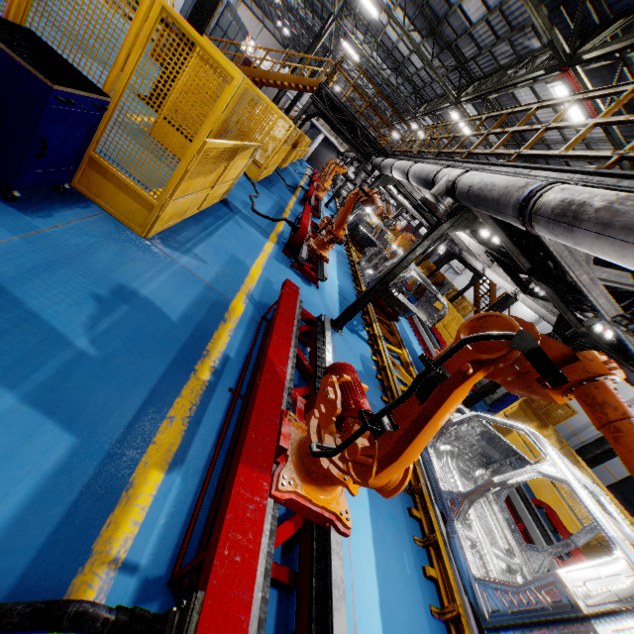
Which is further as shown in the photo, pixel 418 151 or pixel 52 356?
pixel 418 151

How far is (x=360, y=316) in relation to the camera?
874 cm

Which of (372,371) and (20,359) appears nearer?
(20,359)

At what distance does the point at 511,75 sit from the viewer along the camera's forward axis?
11.2 metres

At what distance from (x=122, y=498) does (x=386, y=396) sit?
16.1ft

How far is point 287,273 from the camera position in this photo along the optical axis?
7055 millimetres

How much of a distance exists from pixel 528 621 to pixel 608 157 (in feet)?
15.4

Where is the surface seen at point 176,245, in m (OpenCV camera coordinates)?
(-2.04, -1.05, 4.62)

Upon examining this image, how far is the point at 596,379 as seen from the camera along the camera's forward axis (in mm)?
1559

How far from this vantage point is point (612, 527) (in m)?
2.73

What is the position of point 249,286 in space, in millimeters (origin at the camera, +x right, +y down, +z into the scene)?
(-1137, -506, 5312)

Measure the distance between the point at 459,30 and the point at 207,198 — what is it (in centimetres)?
1404

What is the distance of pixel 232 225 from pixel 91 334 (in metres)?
4.56

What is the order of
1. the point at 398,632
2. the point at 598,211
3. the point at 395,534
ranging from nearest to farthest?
the point at 598,211 → the point at 398,632 → the point at 395,534

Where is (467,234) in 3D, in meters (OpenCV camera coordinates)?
(4.17, -2.30, 8.81)

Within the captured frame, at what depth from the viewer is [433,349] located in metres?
10.9

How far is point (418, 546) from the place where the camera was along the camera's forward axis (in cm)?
375

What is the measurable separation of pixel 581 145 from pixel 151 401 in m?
17.0

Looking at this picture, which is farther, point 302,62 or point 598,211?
point 302,62

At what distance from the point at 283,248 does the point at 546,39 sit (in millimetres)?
8598

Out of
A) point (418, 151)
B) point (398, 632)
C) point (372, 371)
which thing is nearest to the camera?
point (398, 632)

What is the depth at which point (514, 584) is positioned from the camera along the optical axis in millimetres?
2781

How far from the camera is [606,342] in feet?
20.4
